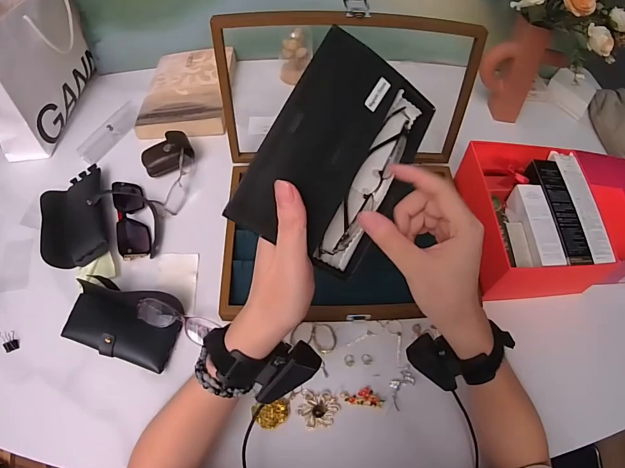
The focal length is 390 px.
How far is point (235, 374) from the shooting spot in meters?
0.30

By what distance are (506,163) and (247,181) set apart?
466mm

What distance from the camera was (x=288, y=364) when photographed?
1.044ft

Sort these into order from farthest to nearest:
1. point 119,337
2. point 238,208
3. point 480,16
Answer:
1. point 480,16
2. point 119,337
3. point 238,208

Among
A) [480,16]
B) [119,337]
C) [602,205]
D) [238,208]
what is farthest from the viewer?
[480,16]

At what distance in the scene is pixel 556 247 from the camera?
46.4 cm

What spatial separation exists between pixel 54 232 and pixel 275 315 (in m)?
0.47

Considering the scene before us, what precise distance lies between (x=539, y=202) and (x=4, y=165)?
1007 millimetres

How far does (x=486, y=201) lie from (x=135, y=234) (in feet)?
1.74

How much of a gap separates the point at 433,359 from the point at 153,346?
0.34 m

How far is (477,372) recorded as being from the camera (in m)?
0.32

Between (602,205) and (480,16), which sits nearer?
(602,205)

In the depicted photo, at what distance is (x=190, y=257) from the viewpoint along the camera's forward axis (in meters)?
0.56

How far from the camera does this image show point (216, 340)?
12.27 inches

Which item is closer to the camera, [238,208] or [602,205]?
[238,208]

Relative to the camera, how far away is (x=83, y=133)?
69.0cm

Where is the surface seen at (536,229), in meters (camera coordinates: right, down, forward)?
(0.310, -0.004, 0.476)

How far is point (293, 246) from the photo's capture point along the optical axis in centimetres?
26.7

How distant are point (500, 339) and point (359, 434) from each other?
0.21 m

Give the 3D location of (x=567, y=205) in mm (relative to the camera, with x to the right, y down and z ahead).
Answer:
(388, -40, 502)

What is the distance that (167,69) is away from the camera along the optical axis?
0.75 metres

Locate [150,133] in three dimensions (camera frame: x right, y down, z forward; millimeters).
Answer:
(-307, -192, 686)
